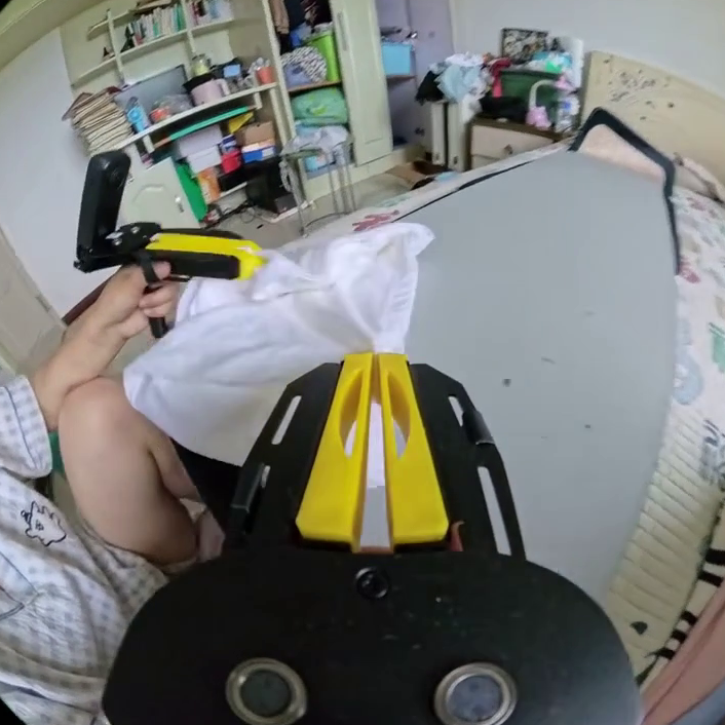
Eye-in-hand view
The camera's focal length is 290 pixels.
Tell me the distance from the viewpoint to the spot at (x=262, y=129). 163.8 cm.
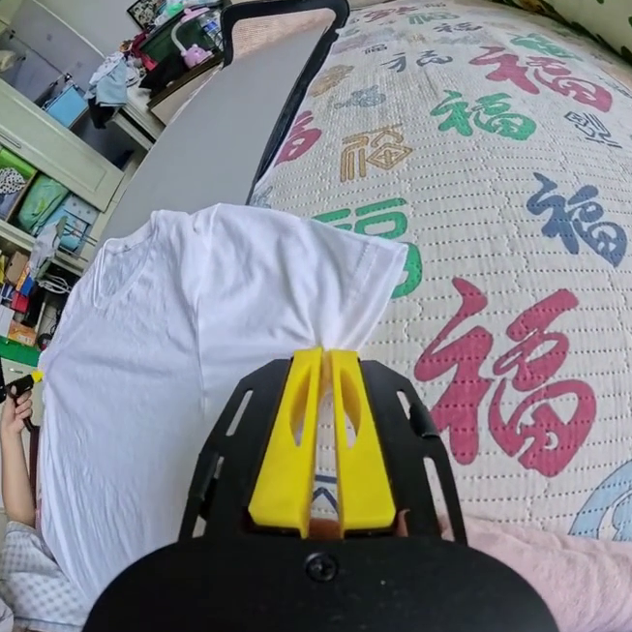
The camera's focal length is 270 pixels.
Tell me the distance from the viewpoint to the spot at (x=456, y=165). 21.7 cm.
